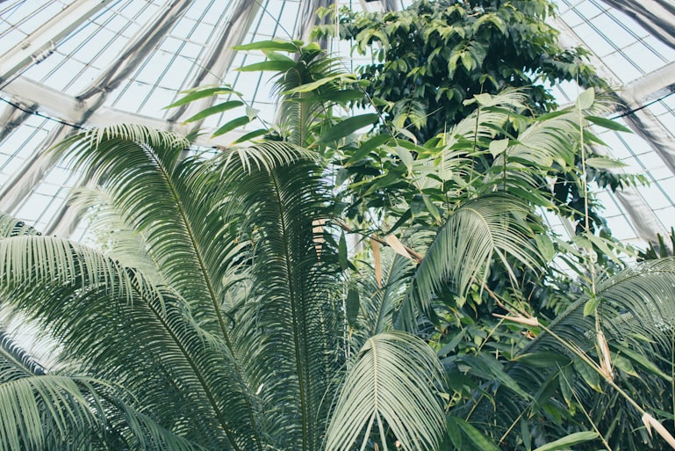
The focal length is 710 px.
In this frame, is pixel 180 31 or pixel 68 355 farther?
pixel 180 31

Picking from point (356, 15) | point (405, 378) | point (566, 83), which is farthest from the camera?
point (566, 83)

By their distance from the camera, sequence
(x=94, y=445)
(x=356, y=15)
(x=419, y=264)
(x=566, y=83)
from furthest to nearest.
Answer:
(x=566, y=83)
(x=356, y=15)
(x=94, y=445)
(x=419, y=264)

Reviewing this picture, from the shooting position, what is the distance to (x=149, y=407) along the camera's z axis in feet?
13.9

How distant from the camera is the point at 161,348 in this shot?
13.6 feet

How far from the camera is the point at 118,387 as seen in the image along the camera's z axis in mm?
3641

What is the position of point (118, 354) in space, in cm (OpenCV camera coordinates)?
(-125, 73, 409)

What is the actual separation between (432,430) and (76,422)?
1727 mm

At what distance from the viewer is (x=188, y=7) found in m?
11.9

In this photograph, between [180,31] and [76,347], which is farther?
[180,31]

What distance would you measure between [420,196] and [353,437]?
136 cm

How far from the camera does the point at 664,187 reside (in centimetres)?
1498

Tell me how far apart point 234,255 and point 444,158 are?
1435mm

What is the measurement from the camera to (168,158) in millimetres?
3781

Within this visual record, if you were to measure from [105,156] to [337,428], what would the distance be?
195 cm

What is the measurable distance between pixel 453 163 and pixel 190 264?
5.39 ft

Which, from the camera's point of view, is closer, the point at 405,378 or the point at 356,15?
the point at 405,378

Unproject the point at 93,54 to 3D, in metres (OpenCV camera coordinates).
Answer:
(-4.39, -3.07, 12.86)

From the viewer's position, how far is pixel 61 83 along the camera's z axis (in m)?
12.8

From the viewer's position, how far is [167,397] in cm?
425

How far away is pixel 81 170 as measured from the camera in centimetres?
378

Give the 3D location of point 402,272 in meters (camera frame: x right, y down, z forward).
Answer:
(0.37, 0.27, 4.07)

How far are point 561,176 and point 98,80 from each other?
28.5 ft
